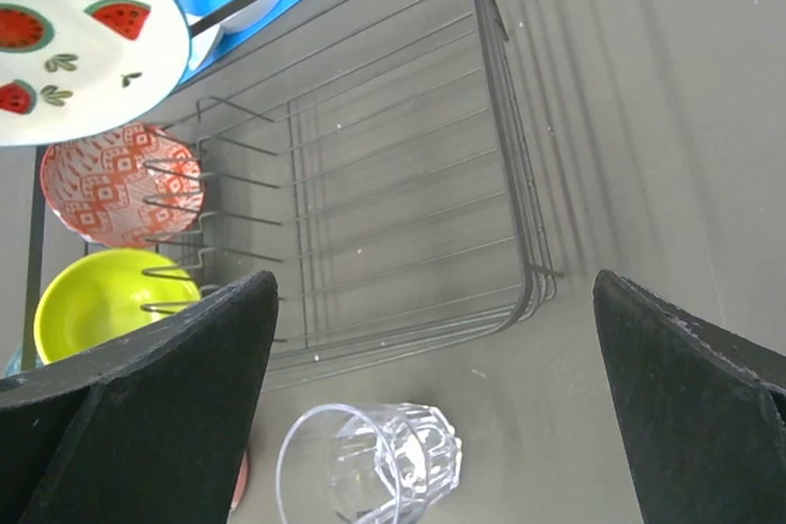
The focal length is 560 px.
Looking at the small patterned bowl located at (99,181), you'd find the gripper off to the right in this shot.
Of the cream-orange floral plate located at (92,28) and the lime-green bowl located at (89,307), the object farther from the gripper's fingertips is the lime-green bowl.
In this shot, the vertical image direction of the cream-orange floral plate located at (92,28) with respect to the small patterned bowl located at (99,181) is up.
